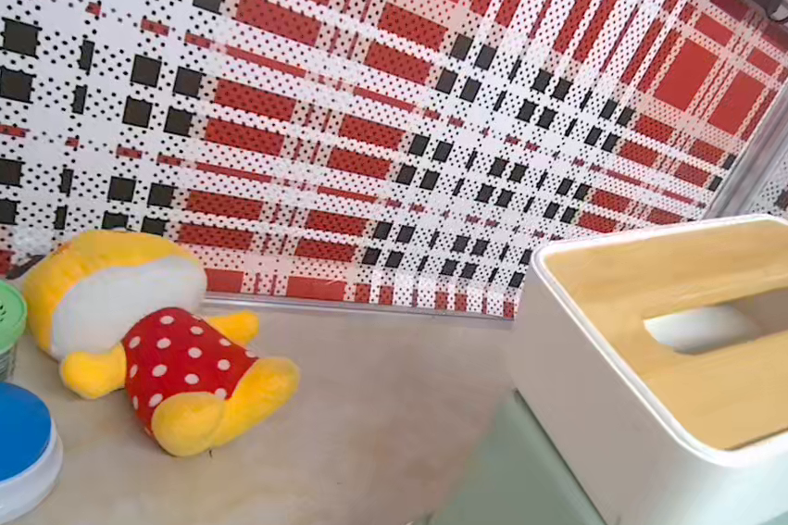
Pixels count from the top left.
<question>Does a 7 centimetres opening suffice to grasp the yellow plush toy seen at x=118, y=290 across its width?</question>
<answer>no</answer>
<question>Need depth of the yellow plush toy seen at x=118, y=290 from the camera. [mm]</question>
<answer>approximately 426 millimetres</answer>
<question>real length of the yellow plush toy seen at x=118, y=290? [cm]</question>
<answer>approximately 17.3 centimetres</answer>
